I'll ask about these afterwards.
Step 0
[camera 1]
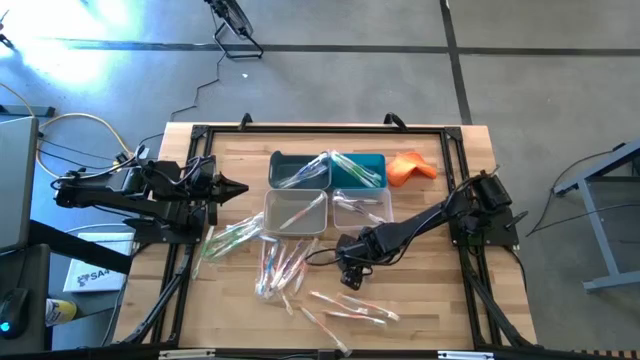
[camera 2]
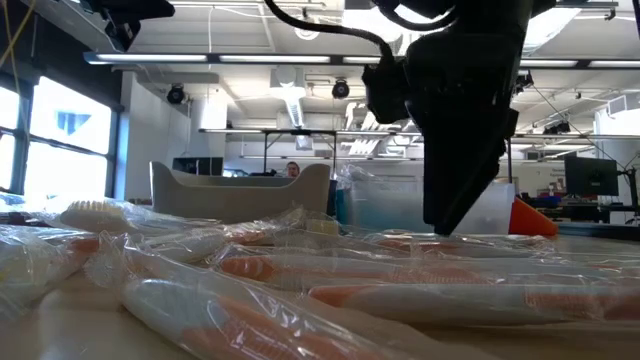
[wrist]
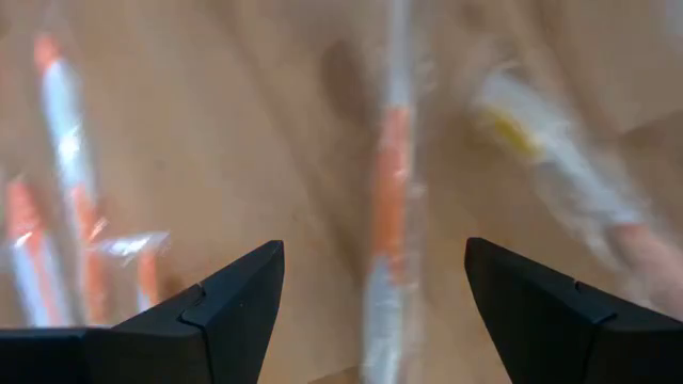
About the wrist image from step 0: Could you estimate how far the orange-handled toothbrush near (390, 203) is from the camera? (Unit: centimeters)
12.7 cm

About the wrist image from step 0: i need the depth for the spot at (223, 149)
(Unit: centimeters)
13.5 cm

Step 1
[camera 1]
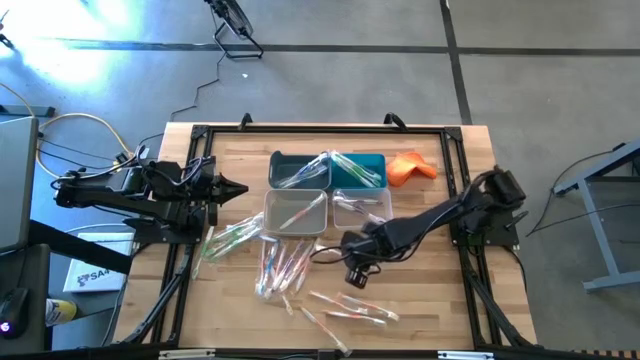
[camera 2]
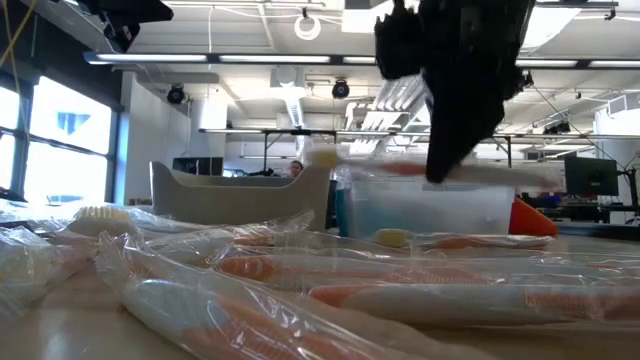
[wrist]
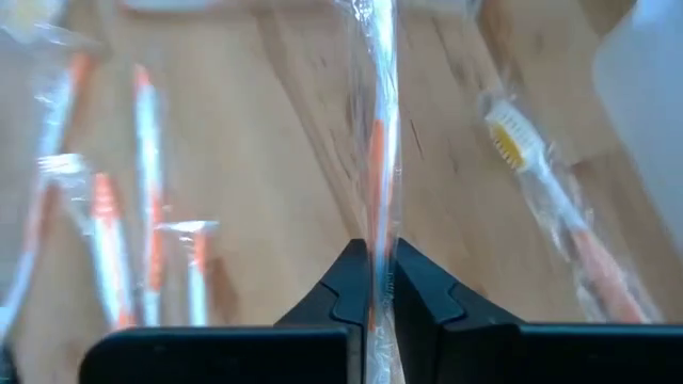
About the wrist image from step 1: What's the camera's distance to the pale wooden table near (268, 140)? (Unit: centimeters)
17.5 cm

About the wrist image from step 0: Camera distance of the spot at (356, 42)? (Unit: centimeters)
12.3 cm

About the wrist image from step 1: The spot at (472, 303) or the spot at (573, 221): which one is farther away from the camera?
The spot at (573, 221)

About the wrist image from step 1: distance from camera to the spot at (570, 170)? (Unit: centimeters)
15.2 cm

